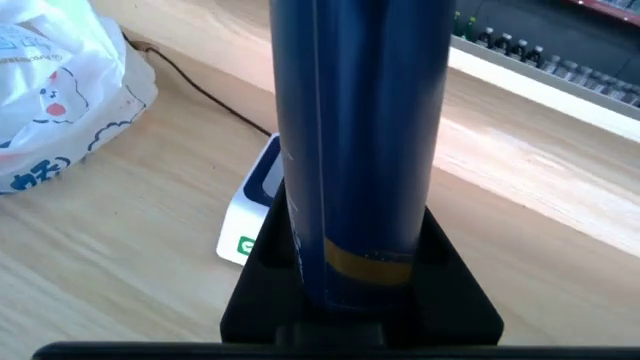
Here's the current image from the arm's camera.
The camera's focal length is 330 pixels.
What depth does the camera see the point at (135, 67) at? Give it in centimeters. 33.3 centimetres
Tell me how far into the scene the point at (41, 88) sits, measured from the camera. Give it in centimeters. 24.1 centimetres
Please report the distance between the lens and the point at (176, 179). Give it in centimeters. 31.2 centimetres
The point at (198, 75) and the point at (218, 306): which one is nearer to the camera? The point at (218, 306)
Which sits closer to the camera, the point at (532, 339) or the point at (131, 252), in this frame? The point at (131, 252)
